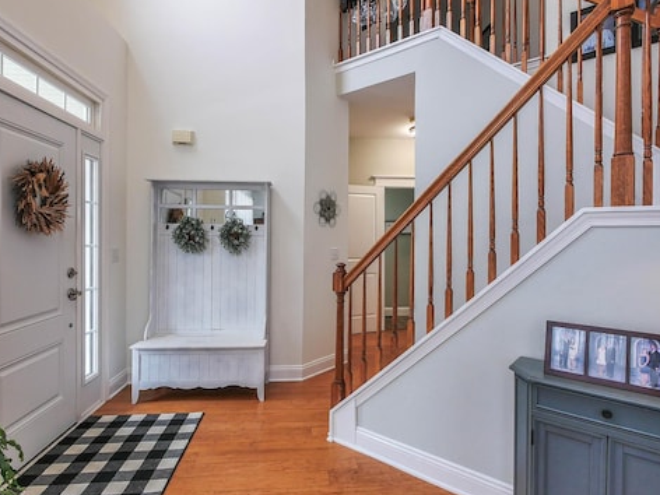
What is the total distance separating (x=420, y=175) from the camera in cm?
312

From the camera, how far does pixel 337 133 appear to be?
3.87 metres

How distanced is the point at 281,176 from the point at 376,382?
2.03 m

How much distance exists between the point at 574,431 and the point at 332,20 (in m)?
3.84

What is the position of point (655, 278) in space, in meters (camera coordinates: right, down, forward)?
(1.23, 0.12, 1.46)

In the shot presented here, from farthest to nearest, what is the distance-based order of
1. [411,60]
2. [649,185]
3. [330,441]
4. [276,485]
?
[411,60] > [330,441] > [276,485] > [649,185]

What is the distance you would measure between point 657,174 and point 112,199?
3.62 metres

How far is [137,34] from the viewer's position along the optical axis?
3.45 m

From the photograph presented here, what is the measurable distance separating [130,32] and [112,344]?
8.71ft

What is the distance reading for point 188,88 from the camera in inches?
138

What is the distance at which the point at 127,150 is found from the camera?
3465 millimetres

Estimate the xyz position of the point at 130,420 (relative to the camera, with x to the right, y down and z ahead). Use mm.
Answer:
(-1393, 1210, 2789)

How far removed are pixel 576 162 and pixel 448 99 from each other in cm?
106

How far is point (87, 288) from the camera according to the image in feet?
9.67

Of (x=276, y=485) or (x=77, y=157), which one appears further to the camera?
(x=77, y=157)

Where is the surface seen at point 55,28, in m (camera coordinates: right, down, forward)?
(-1.70, -1.35, 2.47)

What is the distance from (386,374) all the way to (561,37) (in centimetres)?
265

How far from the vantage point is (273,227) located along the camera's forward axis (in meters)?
3.55

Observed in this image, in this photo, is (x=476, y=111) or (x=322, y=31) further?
(x=322, y=31)

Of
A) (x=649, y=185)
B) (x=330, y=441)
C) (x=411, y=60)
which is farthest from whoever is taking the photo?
(x=411, y=60)

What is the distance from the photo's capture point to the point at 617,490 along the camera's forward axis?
141 centimetres

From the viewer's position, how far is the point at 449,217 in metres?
2.05
